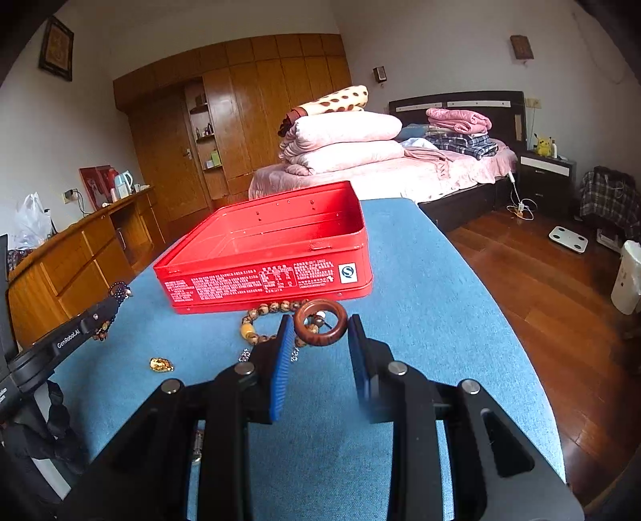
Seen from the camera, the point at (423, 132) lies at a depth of 2096 millimetres.
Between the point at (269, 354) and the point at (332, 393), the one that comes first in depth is the point at (269, 354).
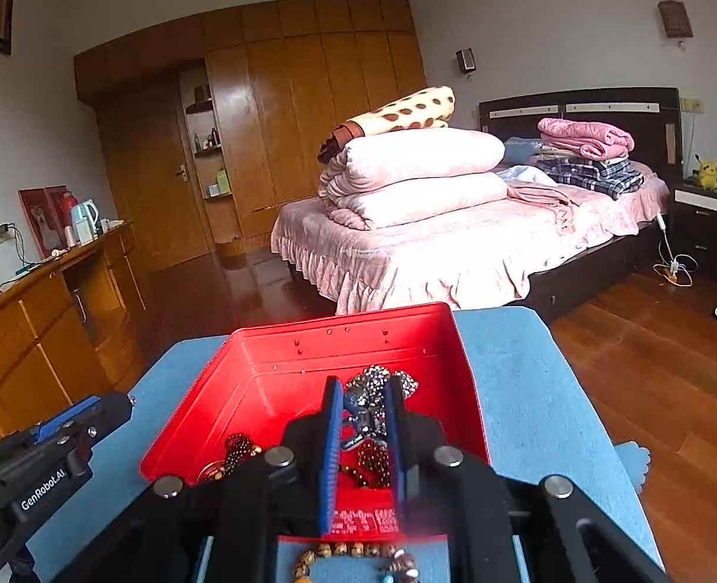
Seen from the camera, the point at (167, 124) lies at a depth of 3127 millimetres.
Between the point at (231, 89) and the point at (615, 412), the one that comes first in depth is the point at (615, 412).
